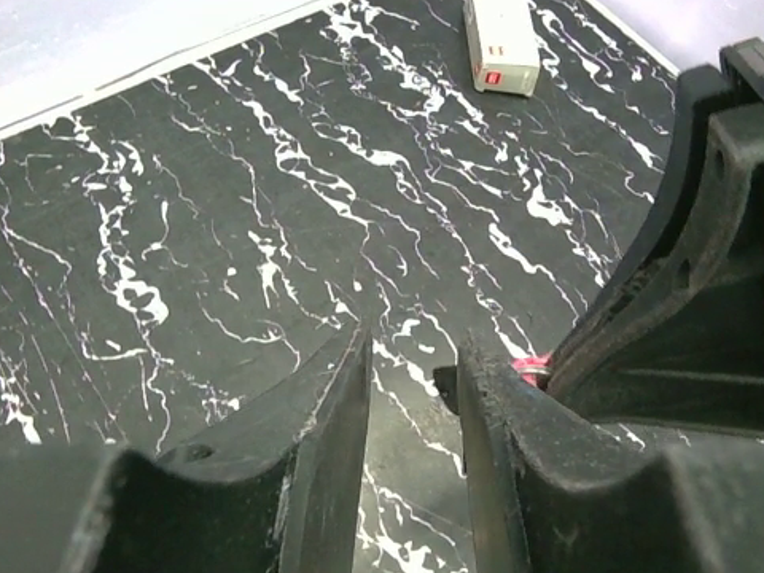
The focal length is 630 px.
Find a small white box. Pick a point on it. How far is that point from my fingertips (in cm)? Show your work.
Where the fingertips would meet: at (412, 339), depth ≈ 14.9 cm
Small white box: at (497, 8), depth ≈ 58.3 cm
Forward = object depth - fingertip depth = 58.3 - 14.9 = 43.4 cm
Right of the fingertips ≈ 7.4 cm
Down from the fingertips ≈ -25.5 cm
Total distance = √(forward² + right² + down²) = √(43.4² + 7.4² + (-25.5)²) = 50.9 cm
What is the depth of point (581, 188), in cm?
53.9
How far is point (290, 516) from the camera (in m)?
0.06
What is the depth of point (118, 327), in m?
0.41
